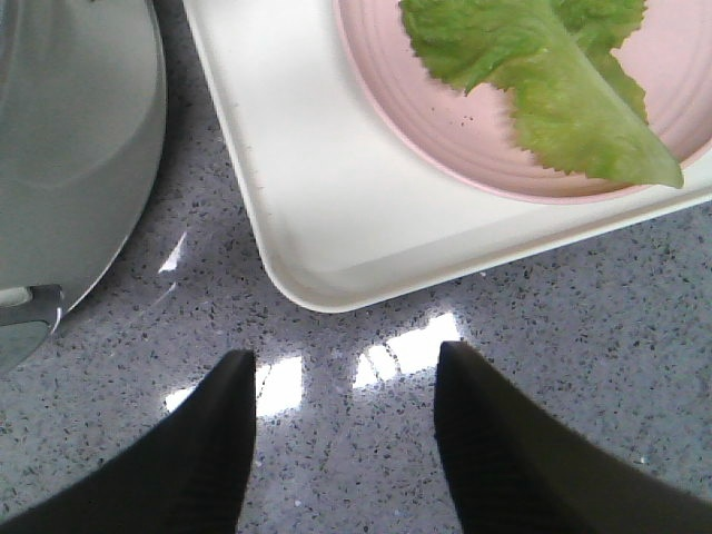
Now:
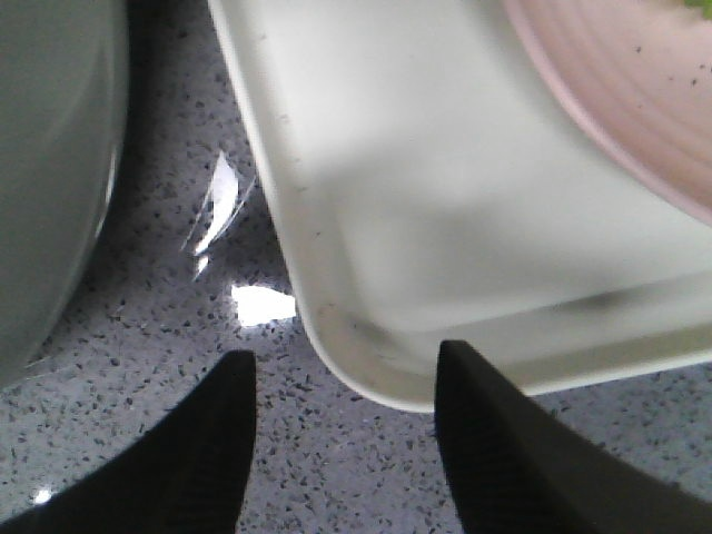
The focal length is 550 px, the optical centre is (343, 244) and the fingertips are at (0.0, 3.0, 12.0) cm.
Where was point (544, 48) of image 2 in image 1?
[382, 106]
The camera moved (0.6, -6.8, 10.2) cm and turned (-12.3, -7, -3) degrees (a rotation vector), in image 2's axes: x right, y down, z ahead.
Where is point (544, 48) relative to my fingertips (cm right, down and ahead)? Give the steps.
Same point in image 1: (382, 106)
Lens distortion: small
Corrected for the turn = (382, 106) rotated by (12.3, 7, 3) degrees = (468, -28)
Disparity in x = 468 − 544 = -76 px
Pixels from centre = 468 − 343 = 125 px
Depth = (focal length × move right − pixels from centre × move ahead) / disparity = (550 × 0.6 − 125 × 10.2) / (-76) = (330 − 1275) / (-76) = -945 / (-76) = 12.4 cm
Right of the camera = (x − centre x) × depth / focal length = (544 − 343) × 12.4 / 550 = 4.5 cm
Down from the camera = (y − centre y) × depth / focal length = (48 − 244) × 12.4 / 550 = -4.4 cm
From the fingertips = (right, down, depth) − fingertips = (4.5, -4.4, 12.4) − (0.0, 3.0, 12.0) = (4.5, -7.4, 0.4) cm
Between the fingers? no
